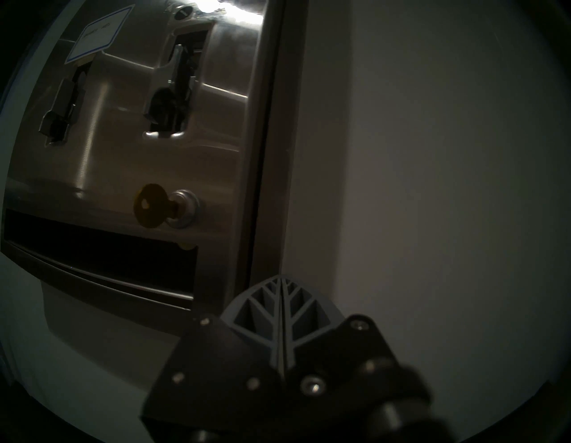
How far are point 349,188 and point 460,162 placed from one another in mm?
106

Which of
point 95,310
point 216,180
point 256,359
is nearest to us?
point 256,359

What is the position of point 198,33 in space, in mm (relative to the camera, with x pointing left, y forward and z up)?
(62, 139, 138)

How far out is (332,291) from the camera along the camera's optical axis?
172 mm

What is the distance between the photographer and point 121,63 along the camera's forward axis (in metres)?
0.15

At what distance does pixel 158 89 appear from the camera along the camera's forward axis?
0.393 ft

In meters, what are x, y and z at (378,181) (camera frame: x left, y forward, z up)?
(-0.080, 0.175, 0.031)

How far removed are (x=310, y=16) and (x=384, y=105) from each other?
12.6 cm

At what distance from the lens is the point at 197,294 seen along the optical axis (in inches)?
5.05

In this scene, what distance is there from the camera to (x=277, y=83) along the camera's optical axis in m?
0.18

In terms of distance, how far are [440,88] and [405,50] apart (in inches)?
2.03

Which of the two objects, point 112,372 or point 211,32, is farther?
point 112,372

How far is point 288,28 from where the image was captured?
0.617ft

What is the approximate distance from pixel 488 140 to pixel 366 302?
19.2 cm

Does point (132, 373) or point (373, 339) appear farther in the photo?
point (132, 373)

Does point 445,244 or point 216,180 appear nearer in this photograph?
point 216,180

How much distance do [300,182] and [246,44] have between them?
109mm

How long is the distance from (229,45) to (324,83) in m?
0.09

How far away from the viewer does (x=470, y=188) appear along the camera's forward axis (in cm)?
16.8

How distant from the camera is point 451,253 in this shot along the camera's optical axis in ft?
0.54

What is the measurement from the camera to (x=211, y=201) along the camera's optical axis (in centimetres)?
13.0

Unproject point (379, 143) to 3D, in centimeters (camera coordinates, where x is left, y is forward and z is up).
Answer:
(-8.3, 17.8, 6.5)

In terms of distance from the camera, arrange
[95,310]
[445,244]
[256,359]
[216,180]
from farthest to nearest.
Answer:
1. [95,310]
2. [445,244]
3. [216,180]
4. [256,359]
